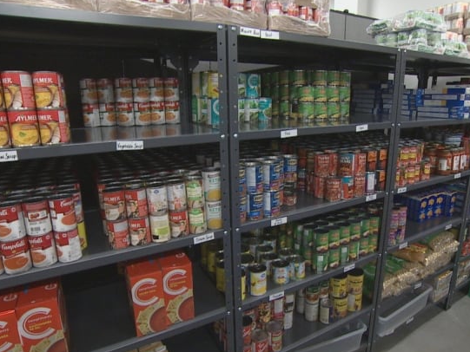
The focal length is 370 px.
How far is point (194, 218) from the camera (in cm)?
128.8
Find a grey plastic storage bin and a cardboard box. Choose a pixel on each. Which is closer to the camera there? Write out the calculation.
Grey plastic storage bin: at (404, 312), depth ≈ 199.5 cm
Cardboard box: at (147, 296), depth ≈ 125.1 cm
Compare the depths: 125.1 < 199.5
Closer: cardboard box
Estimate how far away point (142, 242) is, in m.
1.224
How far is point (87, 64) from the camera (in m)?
1.608
